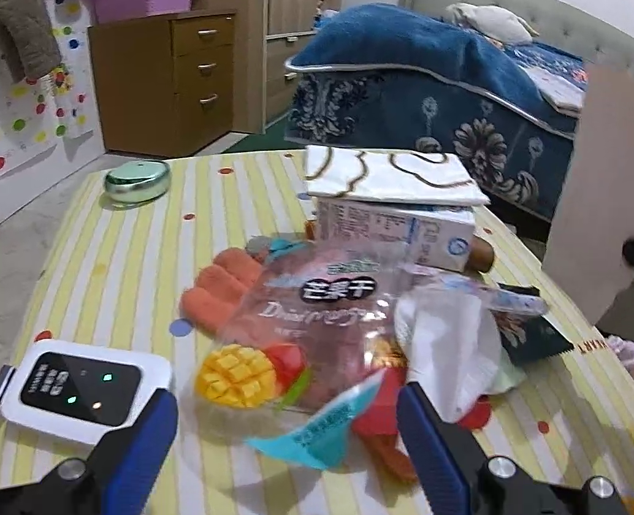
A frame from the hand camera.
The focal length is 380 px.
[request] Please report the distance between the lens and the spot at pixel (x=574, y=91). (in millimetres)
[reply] 514 mm
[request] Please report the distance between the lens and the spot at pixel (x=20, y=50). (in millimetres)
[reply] 755 mm
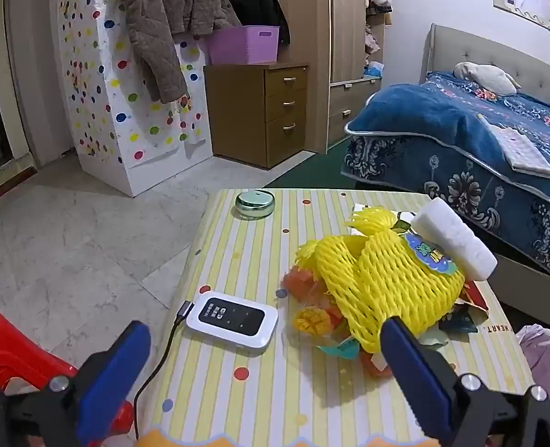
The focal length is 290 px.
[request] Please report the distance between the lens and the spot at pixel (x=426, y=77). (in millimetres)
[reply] 2049 mm
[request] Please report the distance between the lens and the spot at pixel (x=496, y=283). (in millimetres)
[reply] 640 mm
